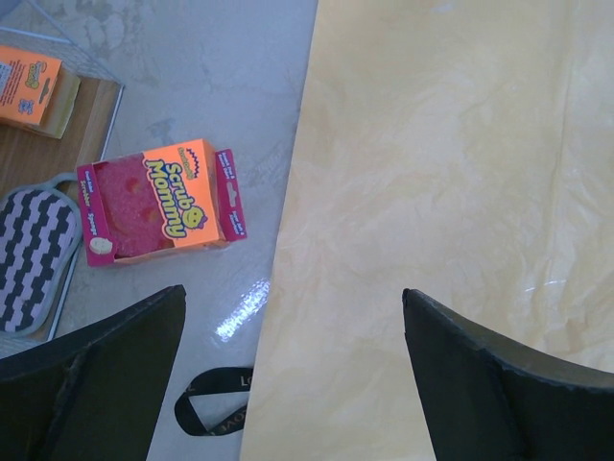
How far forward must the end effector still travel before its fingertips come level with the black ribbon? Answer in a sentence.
The along-axis distance from the fingertips to the black ribbon works out to 61 mm.
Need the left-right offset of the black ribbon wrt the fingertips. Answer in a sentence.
Seen from the wrist camera, the black ribbon is offset from the fingertips by 77 mm to the left.
